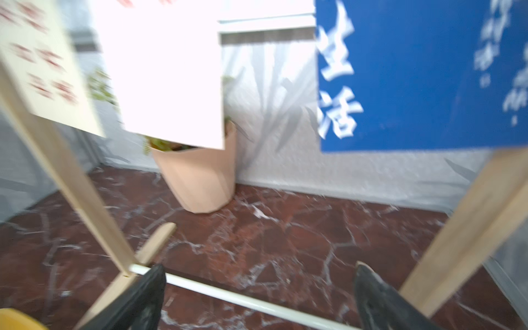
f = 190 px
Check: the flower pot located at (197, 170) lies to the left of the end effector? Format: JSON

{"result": true}

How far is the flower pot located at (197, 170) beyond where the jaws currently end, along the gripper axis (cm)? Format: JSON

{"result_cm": 28.3}

